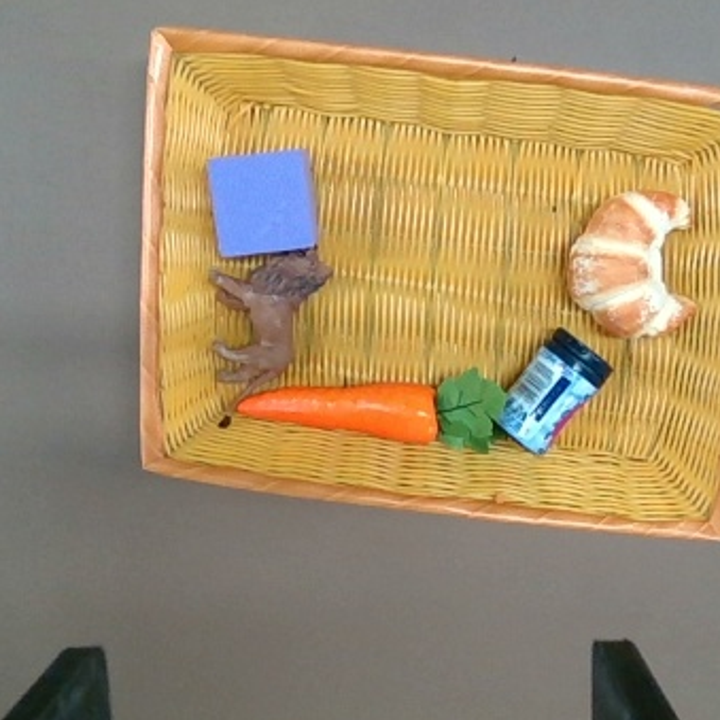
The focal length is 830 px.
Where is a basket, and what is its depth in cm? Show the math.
Pixel: (461, 170)
Edges: (424, 510), (472, 60)
Apparent span = √((472 - 424)² + (510 - 60)²) = 453 px
Real span ≈ 28.4 cm
Distance = focal length × real span / apparent span = 830 × 28.4 / 453 = 52.0 cm
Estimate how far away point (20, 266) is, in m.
0.580
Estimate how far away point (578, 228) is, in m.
0.566
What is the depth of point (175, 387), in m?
0.546
